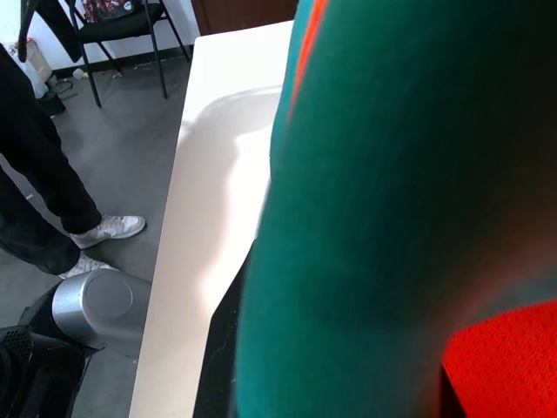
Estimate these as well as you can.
Depth to the spot at pixel (537, 34), please. No need to be exact. Don't use digits.
=> Forty-seven millimetres
How far is the spot at pixel (395, 110) from me, looking through this camera? No need to be exact. Don't use digits.
=> Fifty-four millimetres
The spot at pixel (129, 280) — depth? No need to be exact. Don't use digits.
=> Four hundred twenty-six millimetres
In terms of distance from the camera, by what margin does the spot at pixel (130, 224) exceed the spot at pixel (270, 275)? No need to be exact. Don't use digits.
=> One thousand ninety-one millimetres
